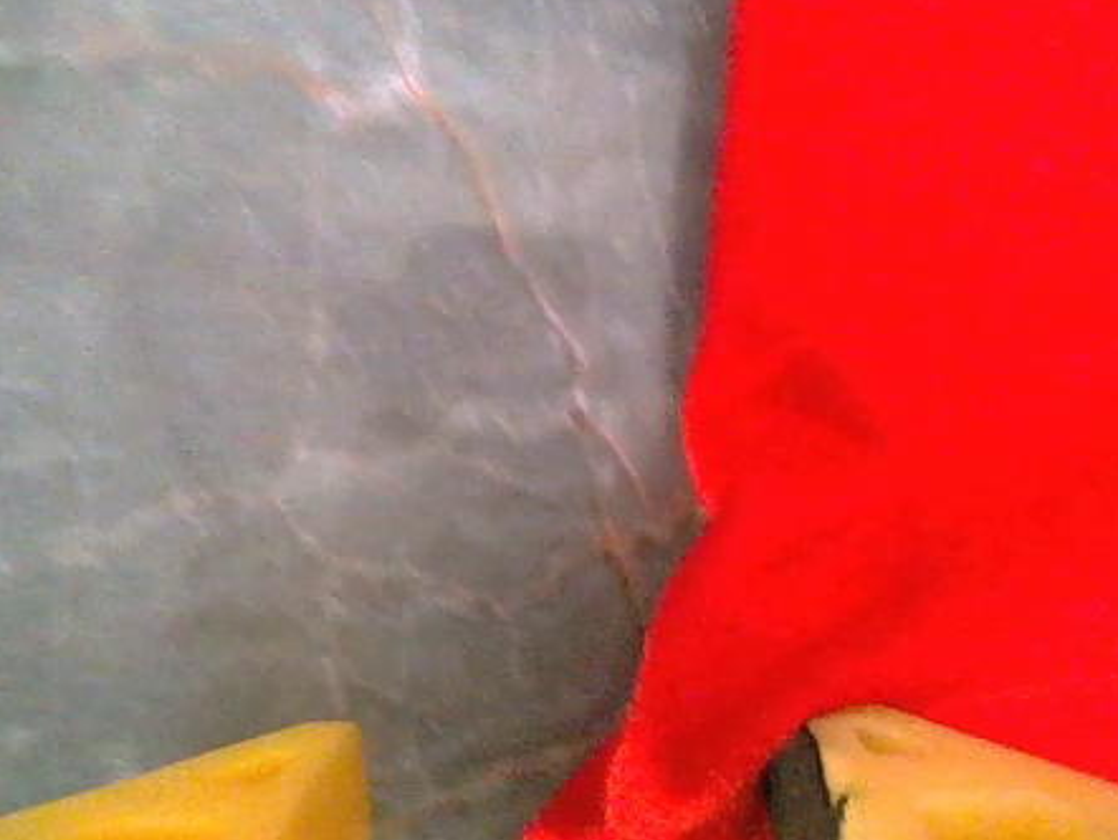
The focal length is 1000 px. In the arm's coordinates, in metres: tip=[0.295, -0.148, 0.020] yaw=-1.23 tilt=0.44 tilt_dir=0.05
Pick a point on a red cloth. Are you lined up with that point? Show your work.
Red cloth: at (1033, 393)
Spot straight below the gripper: (553, 708)
Error right in the picture ≈ 0.047 m
Error up in the picture ≈ 0.032 m
Picture right, in the arm's axes = (cos(yaw), sin(yaw)) = (cos(-1.23), sin(-1.23)) = (0.334, -0.942)
Picture up, in the arm's axes = (-sin(yaw), cos(yaw)) = (0.942, 0.334)
Move = error right * picture right + error up * picture up = 0.047 * (0.334, -0.942) + 0.032 * (0.942, 0.334) = (0.046, -0.034) m
Target = tip + move = (0.295, -0.148) + (0.046, -0.034) = (0.341, -0.182) m
Length of the move = sqrt(0.046^2 + (-0.034)^2) = 0.057 m
Lined up (within 0.02 m)? 0.057 >= 0.02, so no
